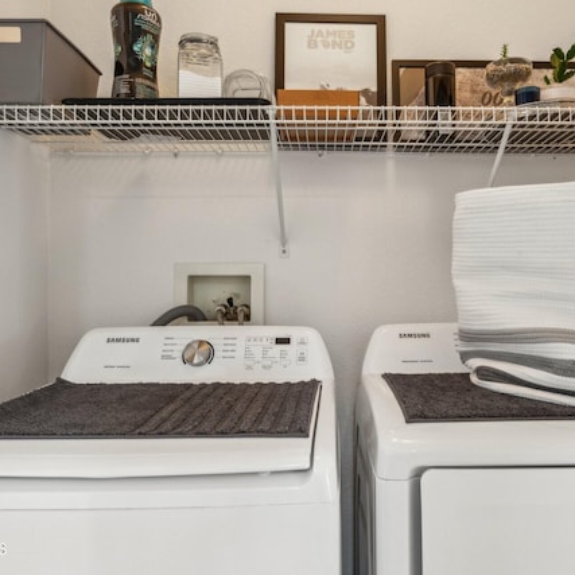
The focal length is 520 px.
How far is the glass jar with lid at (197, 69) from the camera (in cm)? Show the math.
Endpoints: (200, 32), (200, 98)
Real size ≈ 14.3 cm
Size in the image = 98 - 32 = 66 px
Depth = focal length * real size / size in the image = 520 * 14.3 / 66 = 112.7 cm
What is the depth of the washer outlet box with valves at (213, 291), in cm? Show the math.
Endpoints: (173, 293), (265, 293)
Real size ≈ 24.9 cm
Size in the image = 265 - 173 = 92 px
Depth = focal length * real size / size in the image = 520 * 24.9 / 92 = 140.7 cm
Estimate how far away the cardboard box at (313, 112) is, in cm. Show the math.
Endpoints: (277, 114), (359, 115)
Real size ≈ 18.1 cm
Size in the image = sqrt((359 - 277)^2 + (115 - 114)^2) = 82 px
Depth = focal length * real size / size in the image = 520 * 18.1 / 82 = 114.8 cm
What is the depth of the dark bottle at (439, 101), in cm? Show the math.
Endpoints: (439, 61), (439, 142)
Real size ≈ 18.6 cm
Size in the image = 142 - 61 = 81 px
Depth = focal length * real size / size in the image = 520 * 18.6 / 81 = 119.4 cm
